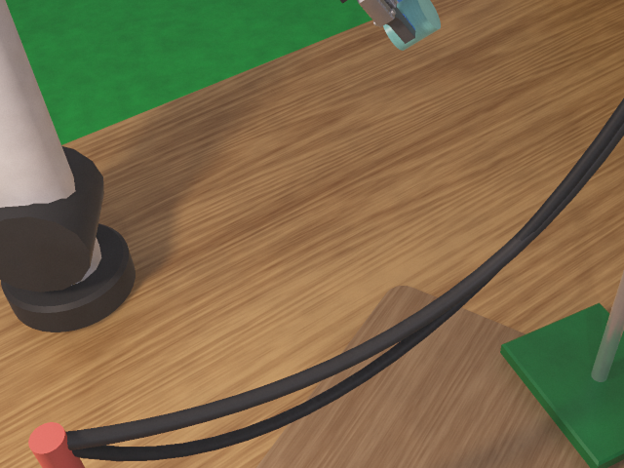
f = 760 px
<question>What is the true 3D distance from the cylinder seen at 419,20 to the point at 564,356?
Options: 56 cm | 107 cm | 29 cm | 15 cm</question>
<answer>29 cm</answer>
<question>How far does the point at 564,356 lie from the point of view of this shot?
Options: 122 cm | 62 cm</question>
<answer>62 cm</answer>
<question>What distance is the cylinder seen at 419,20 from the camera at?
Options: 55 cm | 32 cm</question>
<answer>55 cm</answer>
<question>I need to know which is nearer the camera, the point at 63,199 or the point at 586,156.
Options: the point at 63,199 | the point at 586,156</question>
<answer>the point at 586,156</answer>
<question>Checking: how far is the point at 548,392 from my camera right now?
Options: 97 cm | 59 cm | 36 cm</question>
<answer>59 cm</answer>
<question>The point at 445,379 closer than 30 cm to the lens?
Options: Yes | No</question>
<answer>No</answer>
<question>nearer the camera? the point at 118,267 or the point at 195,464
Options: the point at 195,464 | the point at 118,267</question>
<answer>the point at 195,464</answer>
